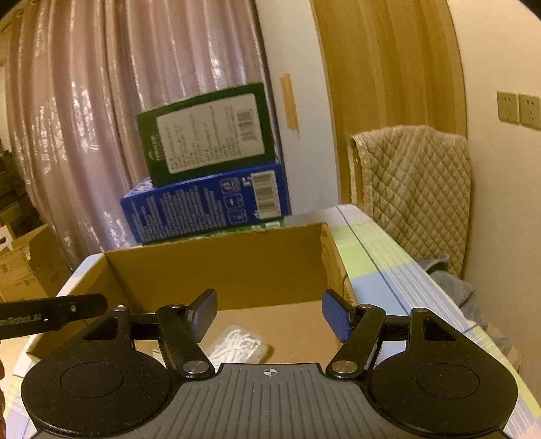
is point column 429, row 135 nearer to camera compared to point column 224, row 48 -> Yep.
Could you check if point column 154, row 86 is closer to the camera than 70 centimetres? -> Nope.
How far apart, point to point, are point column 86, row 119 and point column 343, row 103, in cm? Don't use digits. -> One hundred forty-four centimetres.
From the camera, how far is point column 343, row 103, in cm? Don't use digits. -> Fifty-four centimetres.
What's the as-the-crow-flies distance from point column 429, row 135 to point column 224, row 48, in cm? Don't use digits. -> One hundred eleven centimetres.
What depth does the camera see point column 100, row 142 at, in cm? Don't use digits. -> One hundred nineteen centimetres.
